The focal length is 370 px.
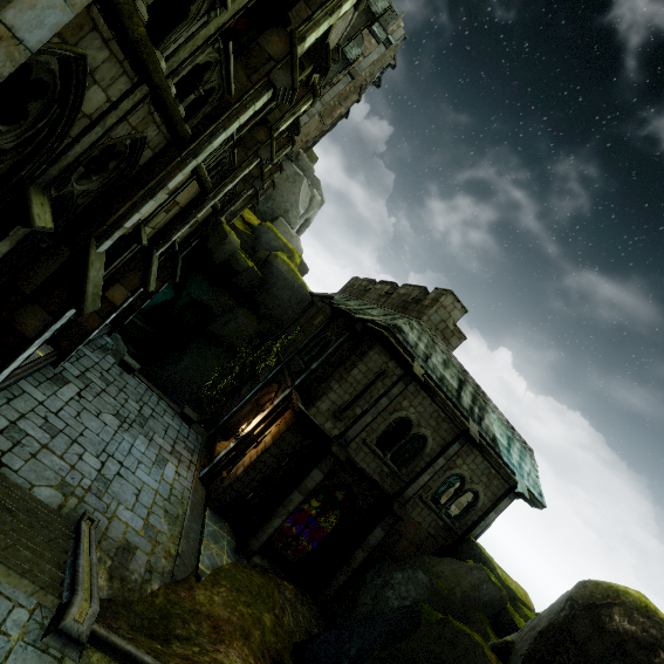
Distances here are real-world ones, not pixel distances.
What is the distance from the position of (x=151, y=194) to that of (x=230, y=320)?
56.8 feet

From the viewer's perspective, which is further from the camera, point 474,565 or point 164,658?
point 474,565

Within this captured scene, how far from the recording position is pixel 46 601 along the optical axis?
18.5 feet

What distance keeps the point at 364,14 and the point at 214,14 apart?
2597 cm

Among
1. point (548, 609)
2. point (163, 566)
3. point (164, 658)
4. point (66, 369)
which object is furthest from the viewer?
point (66, 369)

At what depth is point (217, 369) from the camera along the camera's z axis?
23.8m

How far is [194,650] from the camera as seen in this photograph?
8.38m

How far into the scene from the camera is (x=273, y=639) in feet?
35.8

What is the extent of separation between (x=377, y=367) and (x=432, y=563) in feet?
26.6

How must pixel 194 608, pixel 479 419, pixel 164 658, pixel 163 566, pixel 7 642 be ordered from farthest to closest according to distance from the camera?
pixel 479 419, pixel 163 566, pixel 194 608, pixel 164 658, pixel 7 642

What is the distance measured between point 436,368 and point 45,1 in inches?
599

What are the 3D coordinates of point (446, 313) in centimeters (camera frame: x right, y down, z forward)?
(498, -85, 1658)

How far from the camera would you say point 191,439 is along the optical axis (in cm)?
1812

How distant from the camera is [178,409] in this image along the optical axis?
19.4 m

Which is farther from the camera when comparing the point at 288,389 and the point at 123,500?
the point at 288,389

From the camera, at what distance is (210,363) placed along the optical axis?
24.0m

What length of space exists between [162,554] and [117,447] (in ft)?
13.4

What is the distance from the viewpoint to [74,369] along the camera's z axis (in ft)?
47.6

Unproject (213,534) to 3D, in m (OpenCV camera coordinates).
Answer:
(-4.26, 7.22, 13.43)

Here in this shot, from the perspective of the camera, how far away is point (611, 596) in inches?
328

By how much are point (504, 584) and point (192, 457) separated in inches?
545

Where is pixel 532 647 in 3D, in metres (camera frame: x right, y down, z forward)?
(4.29, 6.77, 8.44)

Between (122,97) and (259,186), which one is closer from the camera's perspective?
(122,97)
